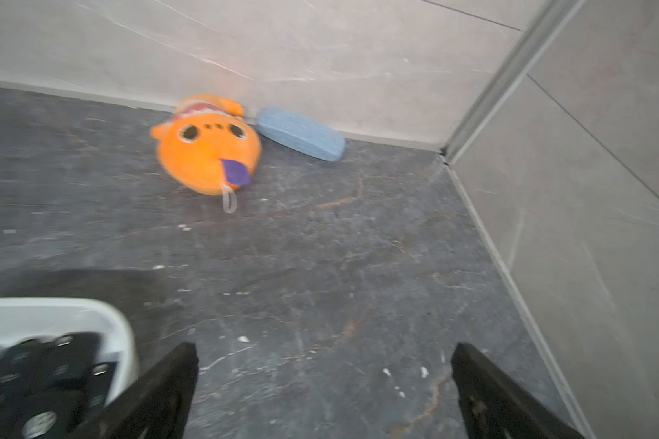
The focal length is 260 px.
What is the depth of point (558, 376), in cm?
36.9
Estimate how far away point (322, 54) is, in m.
0.433
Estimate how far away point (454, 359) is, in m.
0.096
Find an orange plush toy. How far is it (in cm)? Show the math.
Pixel: (208, 145)
Opposite edges: (166, 170), (245, 124)
Size in the image = sqrt((245 - 166)**2 + (170 - 124)**2) = 91 px
Actual size ~ 10.6 cm
Depth = focal length * actual size / size in the image = 260 * 10.6 / 91 = 30.3 cm
